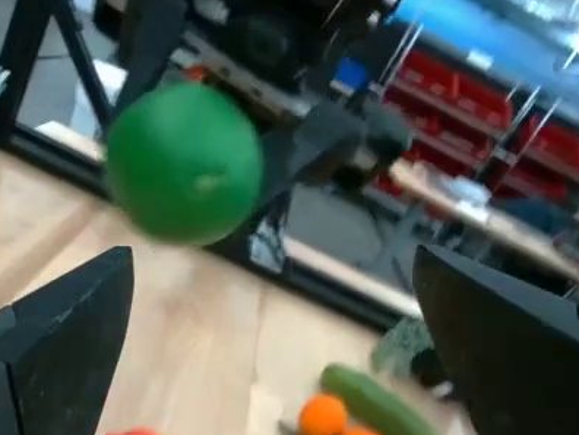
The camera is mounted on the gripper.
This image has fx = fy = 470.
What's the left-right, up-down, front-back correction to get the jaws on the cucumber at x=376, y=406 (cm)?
right by 13.8 cm, down by 32.0 cm, forward by 26.7 cm
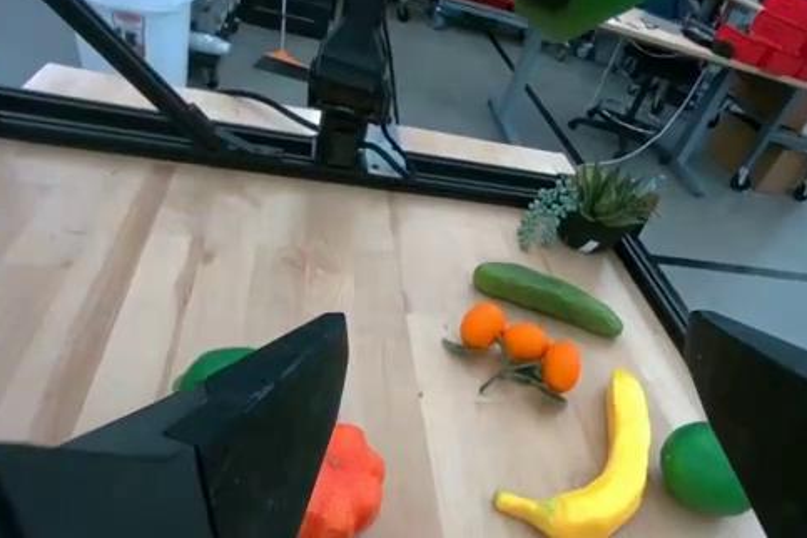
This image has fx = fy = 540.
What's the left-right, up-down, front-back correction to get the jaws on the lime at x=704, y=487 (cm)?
right by 16.9 cm, down by 25.8 cm, forward by 21.4 cm
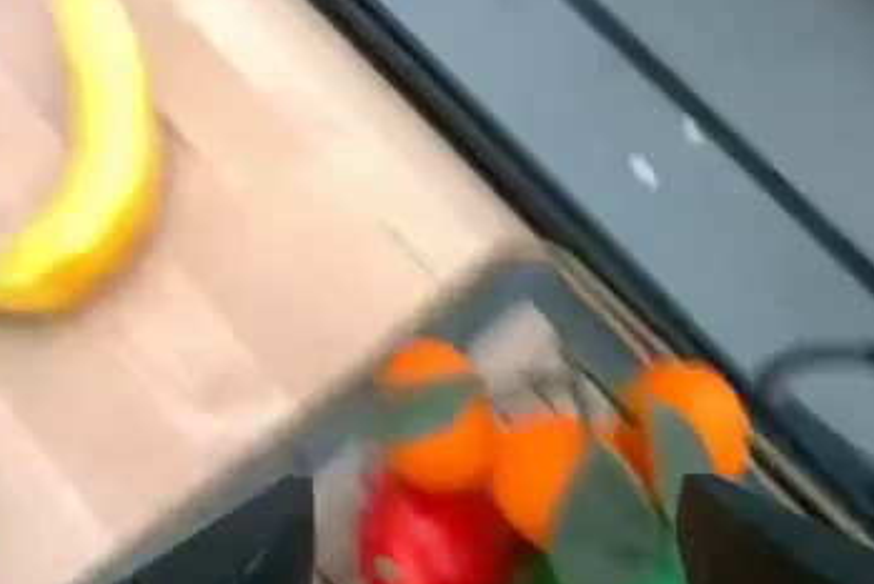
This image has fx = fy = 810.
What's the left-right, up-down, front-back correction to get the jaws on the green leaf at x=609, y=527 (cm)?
right by 4.2 cm, down by 6.3 cm, forward by 9.6 cm
